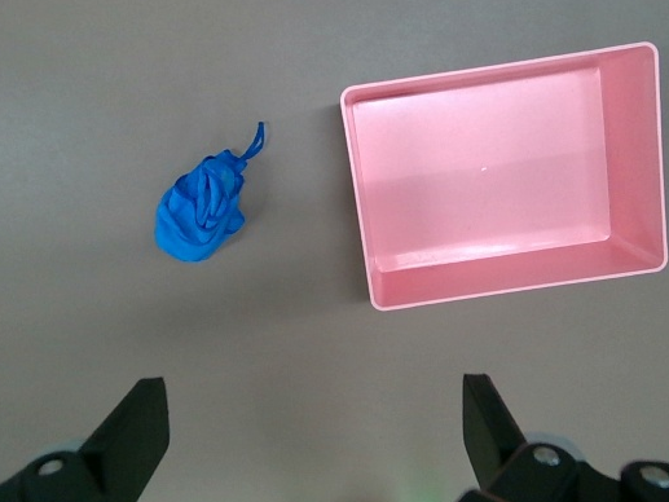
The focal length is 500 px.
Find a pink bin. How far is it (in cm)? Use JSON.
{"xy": [507, 177], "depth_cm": 61.0}
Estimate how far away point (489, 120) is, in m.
0.60
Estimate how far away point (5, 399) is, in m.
0.68
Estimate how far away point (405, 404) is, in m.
0.67
